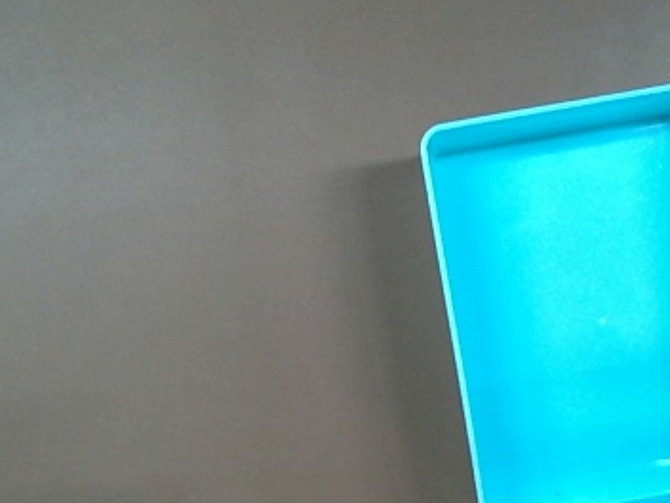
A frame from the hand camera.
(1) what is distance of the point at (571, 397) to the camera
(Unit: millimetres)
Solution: 561 millimetres
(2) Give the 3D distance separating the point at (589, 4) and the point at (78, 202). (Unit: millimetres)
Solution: 410 millimetres
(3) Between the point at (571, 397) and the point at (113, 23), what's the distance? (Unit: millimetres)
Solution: 447 millimetres
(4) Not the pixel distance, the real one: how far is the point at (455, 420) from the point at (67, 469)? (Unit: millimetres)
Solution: 314 millimetres
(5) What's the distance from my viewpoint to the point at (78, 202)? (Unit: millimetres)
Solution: 588 millimetres
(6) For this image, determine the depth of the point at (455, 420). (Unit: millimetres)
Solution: 570 millimetres
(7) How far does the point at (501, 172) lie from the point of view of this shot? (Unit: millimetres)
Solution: 559 millimetres
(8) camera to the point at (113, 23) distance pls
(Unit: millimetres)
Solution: 579 millimetres
